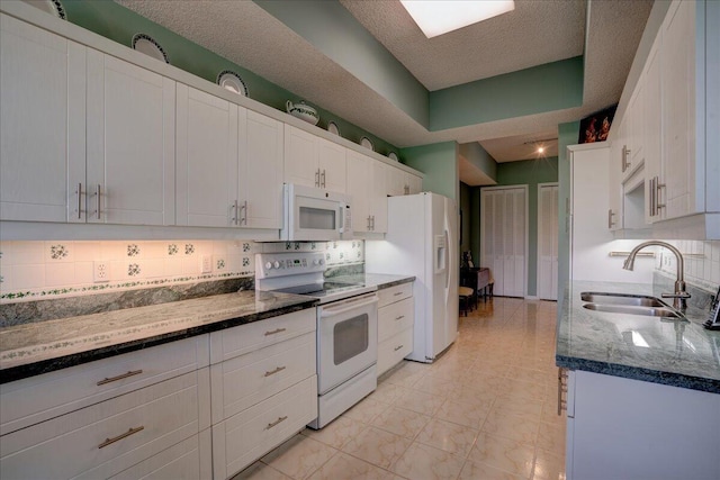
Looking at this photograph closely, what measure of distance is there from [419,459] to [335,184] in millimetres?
2024

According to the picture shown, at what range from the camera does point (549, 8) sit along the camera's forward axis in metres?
2.29

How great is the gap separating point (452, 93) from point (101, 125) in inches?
127

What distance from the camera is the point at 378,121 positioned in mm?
3383

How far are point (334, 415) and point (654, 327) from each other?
1.87 m

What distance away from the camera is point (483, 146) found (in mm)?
5609

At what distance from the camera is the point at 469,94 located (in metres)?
3.47

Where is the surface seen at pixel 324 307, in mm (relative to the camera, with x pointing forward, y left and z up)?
(2168, 235, -448)

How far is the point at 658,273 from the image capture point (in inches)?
101

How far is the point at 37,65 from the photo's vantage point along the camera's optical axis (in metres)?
1.25

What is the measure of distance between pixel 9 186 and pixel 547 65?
3873mm

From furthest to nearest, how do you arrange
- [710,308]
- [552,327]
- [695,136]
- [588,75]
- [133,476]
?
1. [552,327]
2. [588,75]
3. [710,308]
4. [133,476]
5. [695,136]

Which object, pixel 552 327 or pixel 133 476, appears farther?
pixel 552 327

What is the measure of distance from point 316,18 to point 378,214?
5.79 ft

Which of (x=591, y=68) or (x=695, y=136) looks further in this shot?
(x=591, y=68)

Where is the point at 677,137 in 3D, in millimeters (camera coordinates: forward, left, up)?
(1091, -1062, 342)

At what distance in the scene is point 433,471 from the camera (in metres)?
1.78

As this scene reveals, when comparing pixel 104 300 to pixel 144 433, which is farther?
pixel 104 300

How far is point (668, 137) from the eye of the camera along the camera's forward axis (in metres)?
1.18

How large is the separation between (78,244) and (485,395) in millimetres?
2868

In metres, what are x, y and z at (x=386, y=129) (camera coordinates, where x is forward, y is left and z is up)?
(3.64, -0.29, 1.23)

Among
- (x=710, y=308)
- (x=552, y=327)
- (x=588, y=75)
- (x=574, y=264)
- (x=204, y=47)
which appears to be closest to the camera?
(x=710, y=308)

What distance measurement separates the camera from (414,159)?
4.29m
